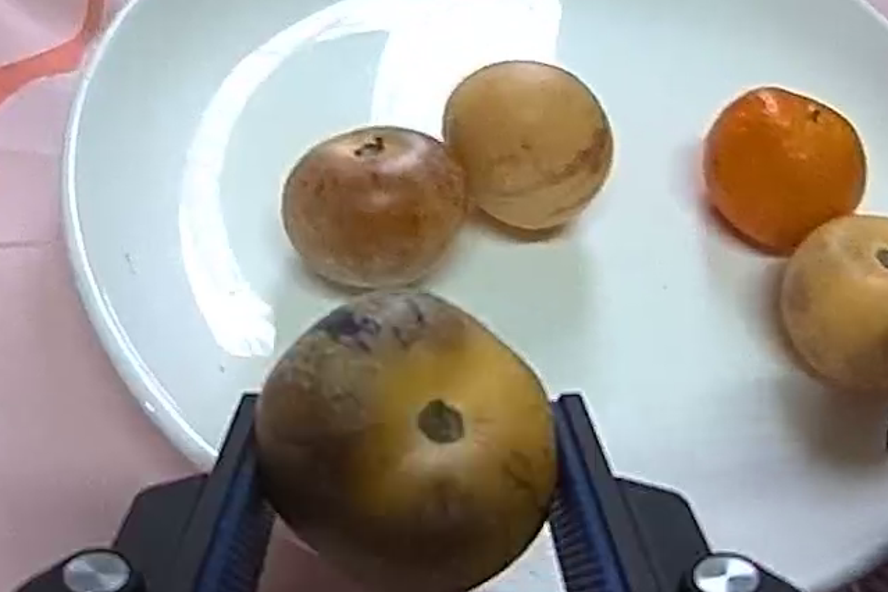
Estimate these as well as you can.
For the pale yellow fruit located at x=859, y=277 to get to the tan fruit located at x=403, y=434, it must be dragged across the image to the left.
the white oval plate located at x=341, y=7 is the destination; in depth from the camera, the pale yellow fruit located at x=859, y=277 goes farther
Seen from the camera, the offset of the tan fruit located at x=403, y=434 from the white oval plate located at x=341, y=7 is 20 mm right, 87 mm down and 166 mm back.
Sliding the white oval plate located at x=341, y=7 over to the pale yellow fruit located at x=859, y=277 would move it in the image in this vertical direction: down.
